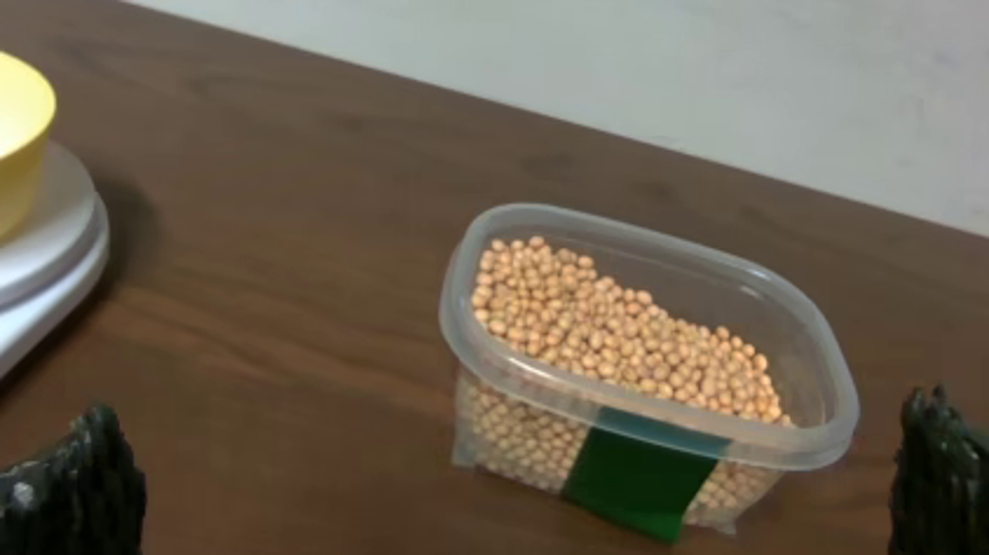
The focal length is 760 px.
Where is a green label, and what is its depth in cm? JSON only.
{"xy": [638, 478], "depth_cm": 27.8}
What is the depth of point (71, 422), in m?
0.28
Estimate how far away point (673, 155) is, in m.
0.60
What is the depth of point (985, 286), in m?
0.53
